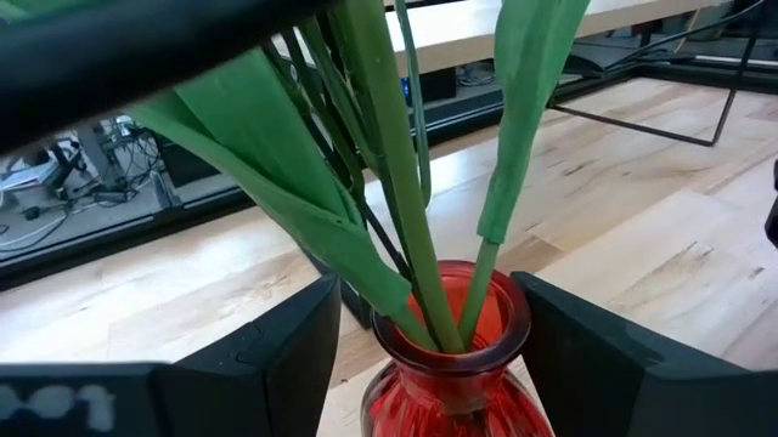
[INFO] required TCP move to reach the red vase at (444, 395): right by 0.2 centimeters / down by 1.1 centimeters / back by 2.8 centimeters
